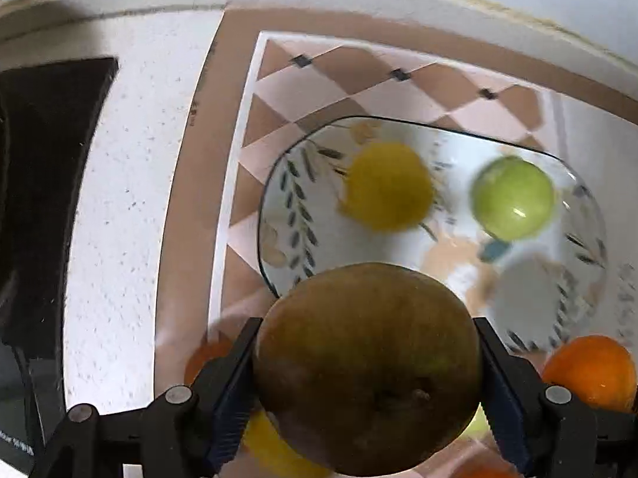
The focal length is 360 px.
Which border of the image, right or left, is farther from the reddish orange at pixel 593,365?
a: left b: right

a: left

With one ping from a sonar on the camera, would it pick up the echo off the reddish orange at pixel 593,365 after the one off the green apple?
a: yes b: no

b: no

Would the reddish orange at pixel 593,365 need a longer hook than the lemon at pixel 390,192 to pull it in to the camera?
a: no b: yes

a: no

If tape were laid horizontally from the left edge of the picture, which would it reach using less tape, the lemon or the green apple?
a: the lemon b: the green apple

a: the lemon

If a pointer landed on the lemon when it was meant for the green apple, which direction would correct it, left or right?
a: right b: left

a: right

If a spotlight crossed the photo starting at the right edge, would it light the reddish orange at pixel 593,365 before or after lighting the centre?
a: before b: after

a: before

